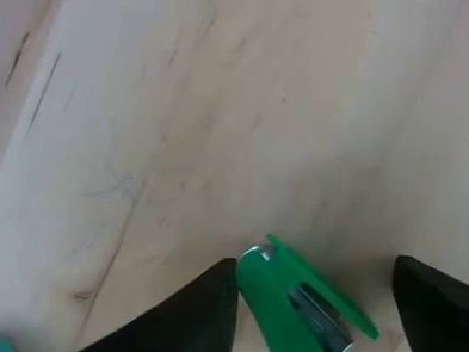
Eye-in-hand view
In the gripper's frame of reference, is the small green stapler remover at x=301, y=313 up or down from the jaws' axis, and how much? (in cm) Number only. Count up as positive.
-0.1
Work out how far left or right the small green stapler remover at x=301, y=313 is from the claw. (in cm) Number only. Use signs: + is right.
-0.8
